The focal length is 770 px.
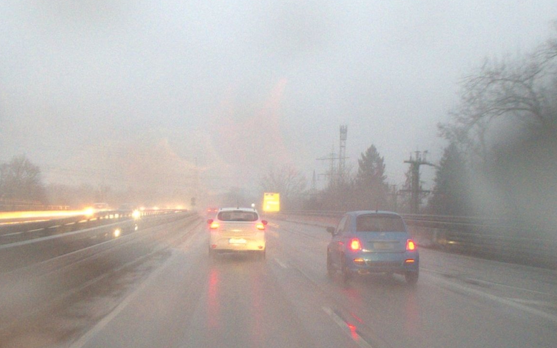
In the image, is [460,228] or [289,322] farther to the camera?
[460,228]

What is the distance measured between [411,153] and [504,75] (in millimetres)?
23875

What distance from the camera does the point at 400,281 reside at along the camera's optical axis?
15.4 m

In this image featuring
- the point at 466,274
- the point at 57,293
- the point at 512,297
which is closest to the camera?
the point at 57,293

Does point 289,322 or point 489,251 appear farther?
point 489,251

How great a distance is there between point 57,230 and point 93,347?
476 inches

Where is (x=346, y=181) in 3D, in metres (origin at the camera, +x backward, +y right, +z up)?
(-15.51, 1.36, -0.15)

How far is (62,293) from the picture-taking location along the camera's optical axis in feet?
40.1

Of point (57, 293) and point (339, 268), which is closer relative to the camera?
point (57, 293)

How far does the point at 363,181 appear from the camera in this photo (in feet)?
50.9

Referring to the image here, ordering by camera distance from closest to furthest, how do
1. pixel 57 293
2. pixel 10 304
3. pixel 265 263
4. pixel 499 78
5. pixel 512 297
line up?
pixel 10 304 → pixel 57 293 → pixel 512 297 → pixel 265 263 → pixel 499 78

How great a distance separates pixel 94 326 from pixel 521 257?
697 inches

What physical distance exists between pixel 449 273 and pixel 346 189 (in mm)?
2572

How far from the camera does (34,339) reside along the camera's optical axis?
8.81 m

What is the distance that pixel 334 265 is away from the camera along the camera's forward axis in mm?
15451

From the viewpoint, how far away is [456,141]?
1551 cm

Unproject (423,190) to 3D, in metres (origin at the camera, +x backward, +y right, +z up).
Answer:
(-15.59, 2.89, -0.32)

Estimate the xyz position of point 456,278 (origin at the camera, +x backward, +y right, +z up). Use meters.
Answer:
(-15.30, 3.50, -1.98)

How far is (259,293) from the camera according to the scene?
2175 cm

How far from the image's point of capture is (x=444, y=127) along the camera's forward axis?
15570 mm

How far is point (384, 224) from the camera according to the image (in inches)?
610

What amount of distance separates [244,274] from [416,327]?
7.46 metres

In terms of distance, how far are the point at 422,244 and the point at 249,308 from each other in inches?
296
